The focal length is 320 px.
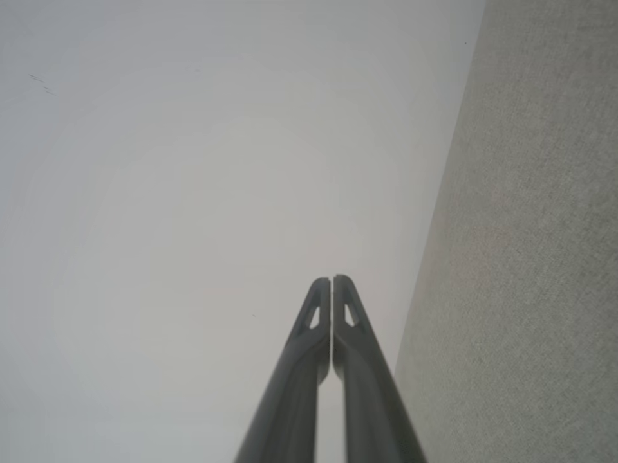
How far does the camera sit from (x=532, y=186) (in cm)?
20.6

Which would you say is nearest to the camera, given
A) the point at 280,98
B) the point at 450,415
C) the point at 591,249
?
the point at 591,249

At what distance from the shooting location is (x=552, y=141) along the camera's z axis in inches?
7.39

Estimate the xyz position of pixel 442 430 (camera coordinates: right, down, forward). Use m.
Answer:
(0.154, 0.231, 0.354)

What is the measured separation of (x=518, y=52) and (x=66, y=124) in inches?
22.23

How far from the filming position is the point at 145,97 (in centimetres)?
44.9

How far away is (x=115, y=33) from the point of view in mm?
421

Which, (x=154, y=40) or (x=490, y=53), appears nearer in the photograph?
(x=490, y=53)

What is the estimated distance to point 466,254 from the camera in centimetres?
30.7

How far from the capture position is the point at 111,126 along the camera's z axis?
0.465m

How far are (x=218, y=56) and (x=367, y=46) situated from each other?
20.3cm

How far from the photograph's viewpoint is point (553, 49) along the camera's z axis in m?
0.189

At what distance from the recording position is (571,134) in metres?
0.171

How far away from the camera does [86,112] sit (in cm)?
45.8

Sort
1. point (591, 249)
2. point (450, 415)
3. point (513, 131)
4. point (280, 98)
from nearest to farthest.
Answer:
point (591, 249) < point (513, 131) < point (450, 415) < point (280, 98)

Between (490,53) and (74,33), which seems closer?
(490,53)

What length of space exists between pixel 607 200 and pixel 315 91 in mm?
375

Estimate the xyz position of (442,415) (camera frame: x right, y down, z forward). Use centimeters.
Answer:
(15.4, 21.3, 35.5)

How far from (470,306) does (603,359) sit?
145 mm

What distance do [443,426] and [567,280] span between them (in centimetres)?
26.7

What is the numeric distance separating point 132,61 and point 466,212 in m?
0.466

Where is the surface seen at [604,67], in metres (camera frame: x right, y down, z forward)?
(0.152, -0.085, 0.148)

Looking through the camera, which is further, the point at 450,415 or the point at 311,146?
the point at 311,146
